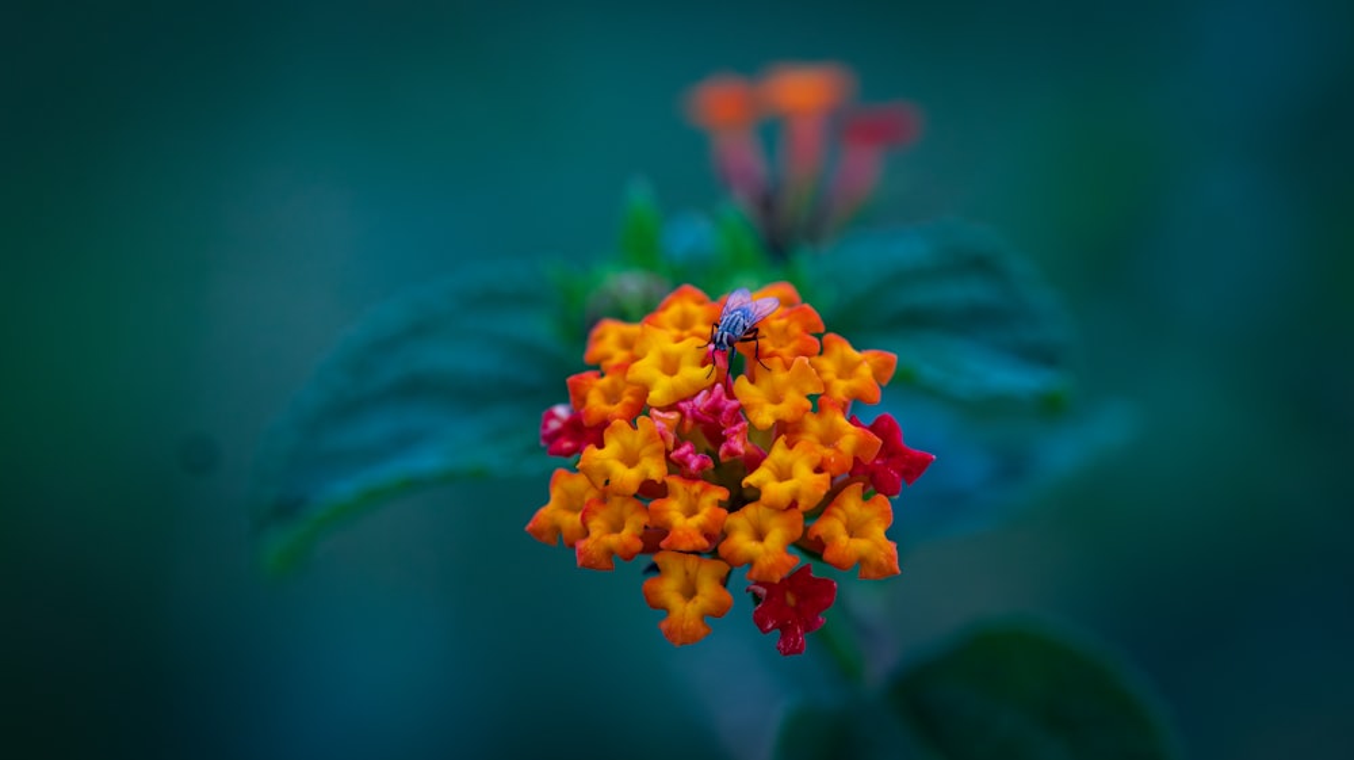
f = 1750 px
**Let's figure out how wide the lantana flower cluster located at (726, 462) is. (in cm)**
2.8

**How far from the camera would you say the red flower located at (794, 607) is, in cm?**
13.2

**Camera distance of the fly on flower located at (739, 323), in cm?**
13.8

